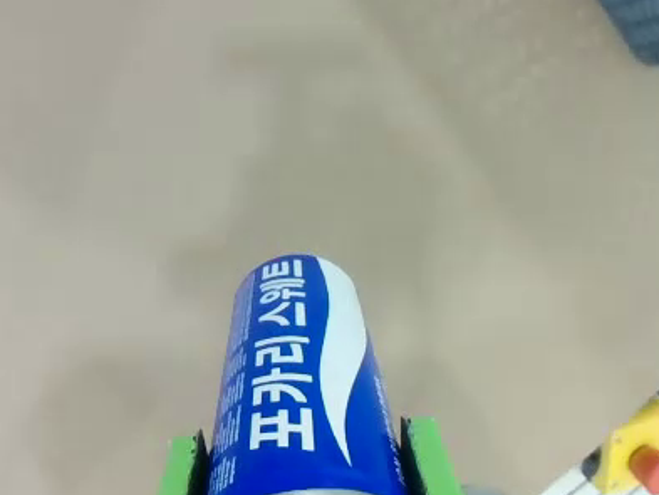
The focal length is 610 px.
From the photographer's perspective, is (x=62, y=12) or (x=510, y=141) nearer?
(x=62, y=12)

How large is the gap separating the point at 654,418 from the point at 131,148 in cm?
49.5

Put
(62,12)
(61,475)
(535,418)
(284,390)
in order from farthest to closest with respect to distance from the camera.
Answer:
1. (535,418)
2. (61,475)
3. (62,12)
4. (284,390)

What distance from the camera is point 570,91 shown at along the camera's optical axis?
359 millimetres

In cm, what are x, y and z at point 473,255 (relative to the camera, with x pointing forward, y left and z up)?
(36.5, -8.8, -0.5)

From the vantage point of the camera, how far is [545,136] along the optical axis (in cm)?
36.0

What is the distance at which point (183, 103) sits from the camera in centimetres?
33.0

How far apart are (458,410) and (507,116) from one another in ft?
0.611

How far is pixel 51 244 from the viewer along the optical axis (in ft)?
1.083

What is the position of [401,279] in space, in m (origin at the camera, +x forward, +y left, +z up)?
(0.361, -0.043, -0.019)

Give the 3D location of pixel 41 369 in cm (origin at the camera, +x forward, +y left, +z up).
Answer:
(33.9, 17.6, -7.4)

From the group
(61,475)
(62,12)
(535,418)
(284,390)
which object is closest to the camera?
(284,390)

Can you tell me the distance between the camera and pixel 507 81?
35.3cm

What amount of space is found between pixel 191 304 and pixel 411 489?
9.71 inches

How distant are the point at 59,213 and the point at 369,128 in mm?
186

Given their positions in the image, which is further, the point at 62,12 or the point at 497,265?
the point at 497,265

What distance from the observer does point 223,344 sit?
352 millimetres

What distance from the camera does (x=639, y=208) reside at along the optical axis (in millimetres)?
376

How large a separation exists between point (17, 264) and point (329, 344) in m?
0.258

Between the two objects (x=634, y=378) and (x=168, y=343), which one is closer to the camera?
(x=168, y=343)

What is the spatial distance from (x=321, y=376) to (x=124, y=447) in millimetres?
267

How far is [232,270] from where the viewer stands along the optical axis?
34.7 centimetres

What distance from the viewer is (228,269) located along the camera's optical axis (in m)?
0.346
